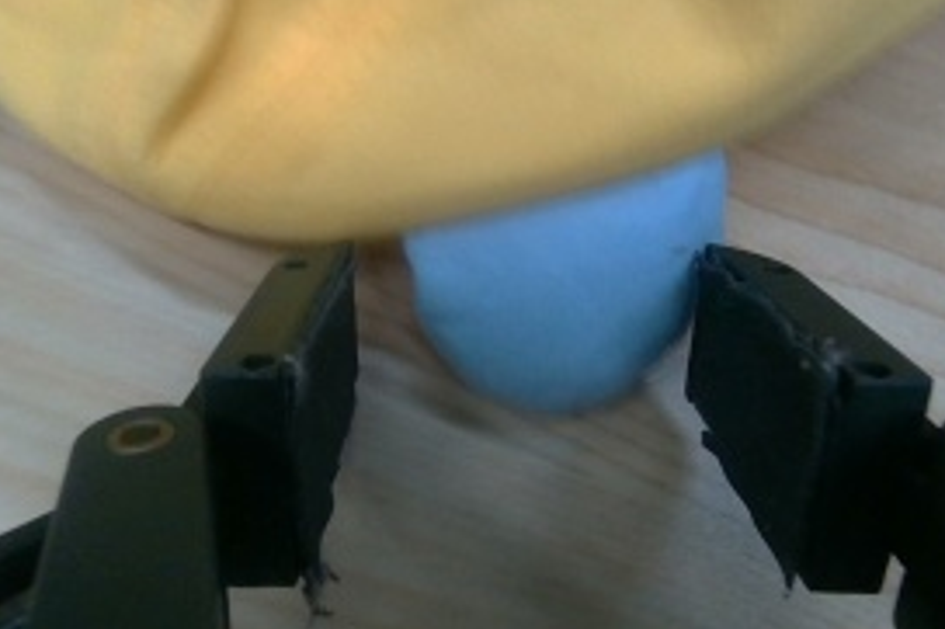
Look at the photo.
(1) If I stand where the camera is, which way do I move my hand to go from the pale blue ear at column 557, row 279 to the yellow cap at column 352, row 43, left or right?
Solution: Left.
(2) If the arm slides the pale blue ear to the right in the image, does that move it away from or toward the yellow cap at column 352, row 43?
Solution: Away from.
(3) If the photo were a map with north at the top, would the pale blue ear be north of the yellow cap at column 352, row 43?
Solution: No.
